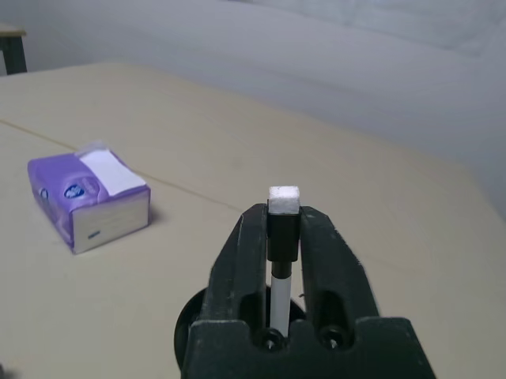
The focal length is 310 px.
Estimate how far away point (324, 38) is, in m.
1.12
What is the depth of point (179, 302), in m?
0.32
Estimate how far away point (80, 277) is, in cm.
32.0
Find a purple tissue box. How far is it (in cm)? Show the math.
Position in the image: (90, 195)
Edges: (44, 211), (135, 175)
Size in pixels = √((135 - 44)² + (211 - 175)²) = 98 px
True size ≈ 10.9 cm
Depth = focal length × true size / size in pixels = 310 × 10.9 / 98 = 34.5 cm
